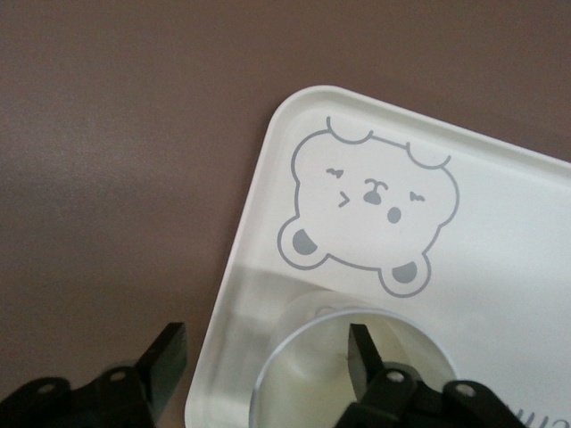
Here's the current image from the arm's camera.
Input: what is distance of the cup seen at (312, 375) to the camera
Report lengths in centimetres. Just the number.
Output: 19.5
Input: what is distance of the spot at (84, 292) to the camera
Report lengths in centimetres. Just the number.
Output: 19.6
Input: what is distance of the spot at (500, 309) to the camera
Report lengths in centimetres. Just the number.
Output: 20.9
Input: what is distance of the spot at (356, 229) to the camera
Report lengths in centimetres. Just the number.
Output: 20.4
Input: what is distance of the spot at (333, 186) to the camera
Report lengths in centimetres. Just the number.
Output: 20.3
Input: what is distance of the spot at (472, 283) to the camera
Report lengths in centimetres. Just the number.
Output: 20.8
